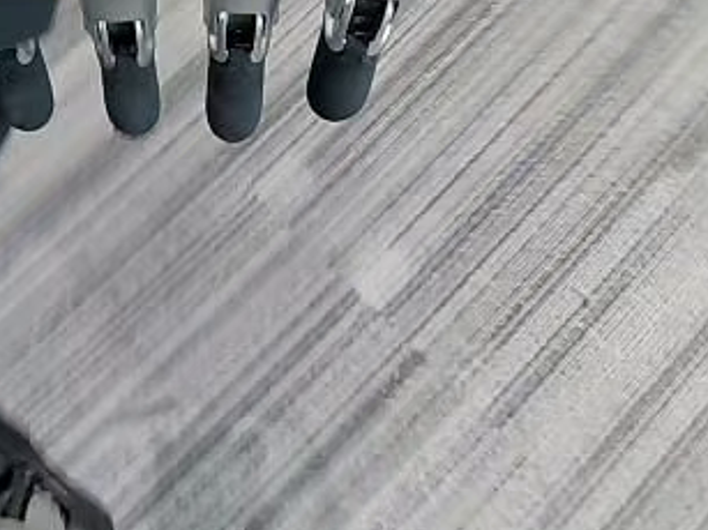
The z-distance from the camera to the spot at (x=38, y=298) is 0.569 m.
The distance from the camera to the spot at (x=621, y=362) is 0.689 m.
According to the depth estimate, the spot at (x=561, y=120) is 0.729 m from the camera.
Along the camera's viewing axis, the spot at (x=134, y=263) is 0.597 m out.
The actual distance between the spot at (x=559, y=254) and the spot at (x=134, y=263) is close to 0.369 m.
